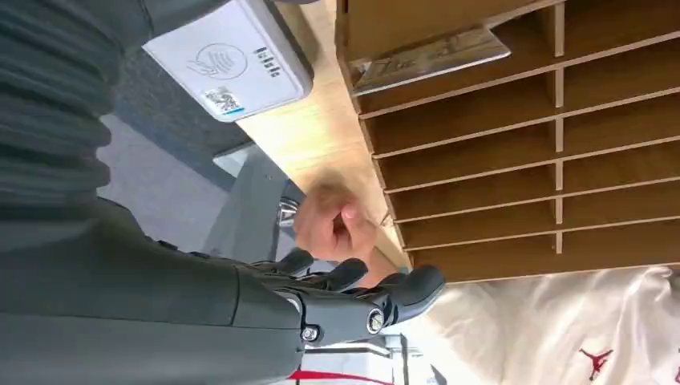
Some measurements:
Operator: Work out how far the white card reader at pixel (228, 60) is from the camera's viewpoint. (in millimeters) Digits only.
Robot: 223
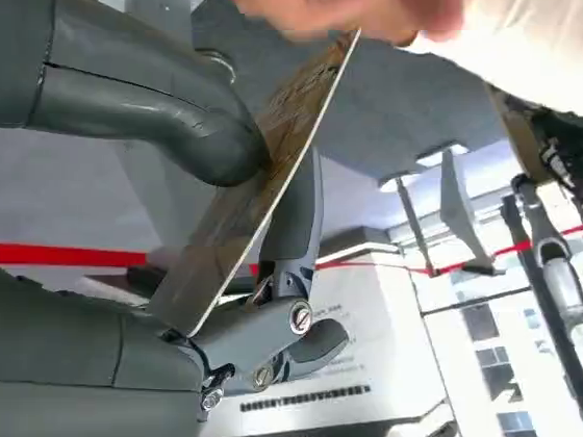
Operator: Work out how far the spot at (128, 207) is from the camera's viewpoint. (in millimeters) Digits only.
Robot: 3117
